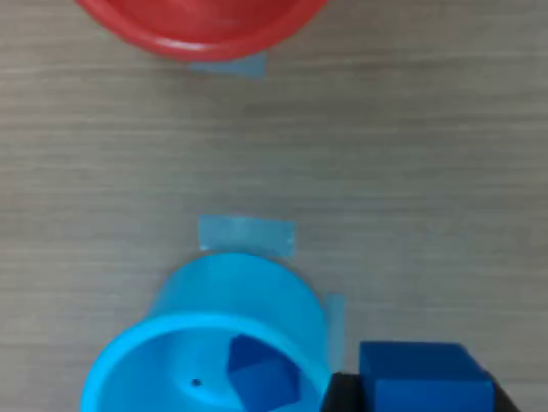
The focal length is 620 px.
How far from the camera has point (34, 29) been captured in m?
0.26

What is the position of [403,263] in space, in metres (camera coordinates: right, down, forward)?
(0.059, 0.026, 0.285)

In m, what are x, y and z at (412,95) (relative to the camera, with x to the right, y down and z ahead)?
(0.057, -0.046, 0.259)

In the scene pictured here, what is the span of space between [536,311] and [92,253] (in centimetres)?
20.5

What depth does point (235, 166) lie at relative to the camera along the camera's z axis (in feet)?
0.90

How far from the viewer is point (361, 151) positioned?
10.58 inches

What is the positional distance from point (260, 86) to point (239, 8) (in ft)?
0.11

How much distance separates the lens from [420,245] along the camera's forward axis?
0.28 m

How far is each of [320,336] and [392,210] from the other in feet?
0.21

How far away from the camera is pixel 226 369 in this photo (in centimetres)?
27.6

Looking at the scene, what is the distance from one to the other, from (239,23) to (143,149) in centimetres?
7.2

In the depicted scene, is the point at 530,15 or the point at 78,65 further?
the point at 78,65

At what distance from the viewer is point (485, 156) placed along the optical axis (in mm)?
265

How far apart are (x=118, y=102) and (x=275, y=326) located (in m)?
0.12

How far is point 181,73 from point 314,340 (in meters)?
0.12

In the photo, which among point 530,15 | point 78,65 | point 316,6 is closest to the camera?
point 316,6

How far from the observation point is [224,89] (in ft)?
0.87

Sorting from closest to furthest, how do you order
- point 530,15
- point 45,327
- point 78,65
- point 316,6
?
1. point 316,6
2. point 530,15
3. point 78,65
4. point 45,327

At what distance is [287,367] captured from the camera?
0.28 meters

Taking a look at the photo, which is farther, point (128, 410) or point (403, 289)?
point (403, 289)

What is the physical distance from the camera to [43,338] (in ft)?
1.03

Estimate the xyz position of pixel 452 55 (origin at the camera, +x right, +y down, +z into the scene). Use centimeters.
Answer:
(7.2, -6.0, 25.2)

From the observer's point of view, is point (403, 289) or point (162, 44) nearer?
point (162, 44)
